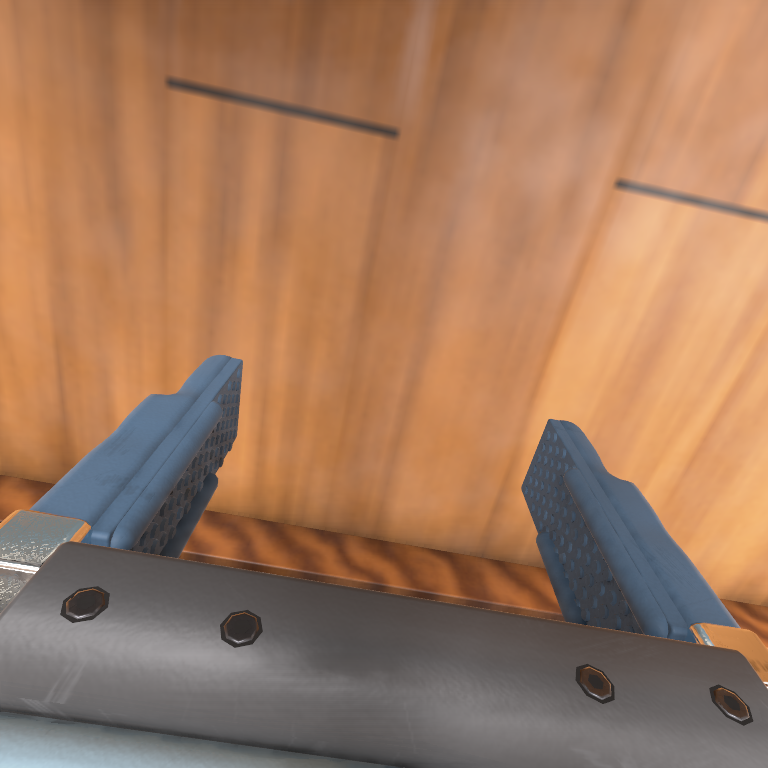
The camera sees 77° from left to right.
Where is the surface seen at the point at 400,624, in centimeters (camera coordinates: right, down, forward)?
(0.2, 3.0, 6.1)

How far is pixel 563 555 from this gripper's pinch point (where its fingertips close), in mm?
61

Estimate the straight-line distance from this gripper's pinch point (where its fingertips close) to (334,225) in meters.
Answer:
0.20

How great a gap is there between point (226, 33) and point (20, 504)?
37.7 centimetres

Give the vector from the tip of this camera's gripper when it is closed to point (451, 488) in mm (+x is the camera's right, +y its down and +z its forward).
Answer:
(55, 75, 253)

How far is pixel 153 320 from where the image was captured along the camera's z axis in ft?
1.14

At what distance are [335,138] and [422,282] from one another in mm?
105

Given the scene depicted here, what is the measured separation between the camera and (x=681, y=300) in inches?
13.06

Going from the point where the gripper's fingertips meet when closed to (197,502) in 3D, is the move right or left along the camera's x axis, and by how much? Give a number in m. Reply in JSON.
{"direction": "left", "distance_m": 0.048}

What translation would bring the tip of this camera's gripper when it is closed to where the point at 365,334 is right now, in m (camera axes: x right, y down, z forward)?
(-0.015, -0.050, 0.196)

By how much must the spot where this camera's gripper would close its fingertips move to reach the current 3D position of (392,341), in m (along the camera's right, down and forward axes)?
(0.004, -0.045, 0.197)

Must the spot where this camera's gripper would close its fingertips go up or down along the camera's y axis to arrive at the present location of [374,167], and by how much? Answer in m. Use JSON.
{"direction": "up", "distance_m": 0.150}

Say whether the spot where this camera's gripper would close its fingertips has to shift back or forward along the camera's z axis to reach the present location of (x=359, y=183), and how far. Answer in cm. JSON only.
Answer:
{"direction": "forward", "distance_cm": 15.2}

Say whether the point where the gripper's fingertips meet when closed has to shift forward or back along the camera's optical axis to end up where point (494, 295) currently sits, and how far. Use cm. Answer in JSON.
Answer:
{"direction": "forward", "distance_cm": 18.1}

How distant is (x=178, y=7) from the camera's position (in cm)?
26.9

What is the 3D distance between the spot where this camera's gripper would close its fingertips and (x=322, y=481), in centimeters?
26.8

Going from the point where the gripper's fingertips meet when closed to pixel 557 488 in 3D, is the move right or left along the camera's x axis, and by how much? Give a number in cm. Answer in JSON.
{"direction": "right", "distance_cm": 4.7}

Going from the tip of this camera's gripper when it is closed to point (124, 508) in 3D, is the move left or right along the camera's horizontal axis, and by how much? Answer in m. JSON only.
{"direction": "left", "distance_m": 0.046}

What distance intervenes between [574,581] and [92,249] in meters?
0.35

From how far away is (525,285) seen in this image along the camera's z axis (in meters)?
0.33
